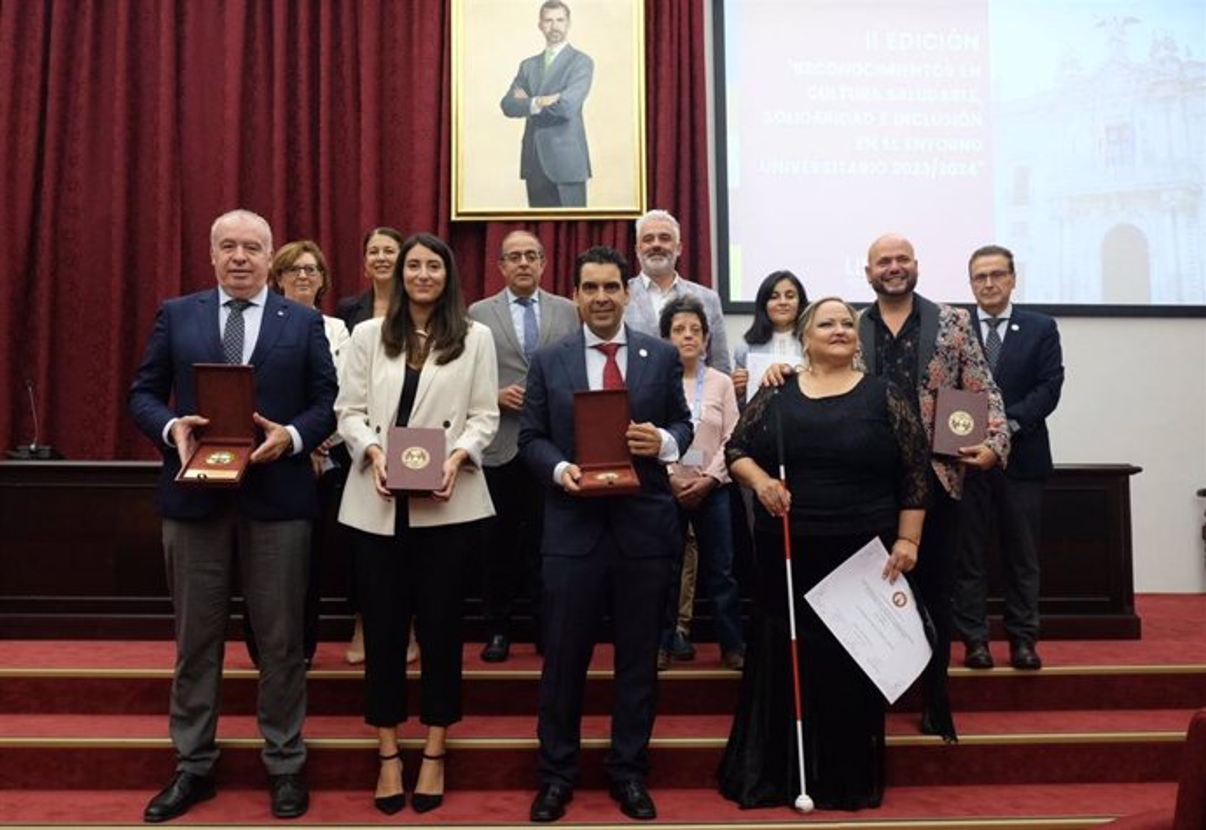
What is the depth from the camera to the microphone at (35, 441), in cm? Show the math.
Edge pixels: (26, 379), (55, 460)
Physical size across the view ≈ 38.7 cm
Apparent size = √((55 - 26)² + (460 - 379)²) = 86 px
Focal length ≈ 1020 px
Depth = focal length · physical size / apparent size = 1020 · 38.7 / 86 = 459.0 cm
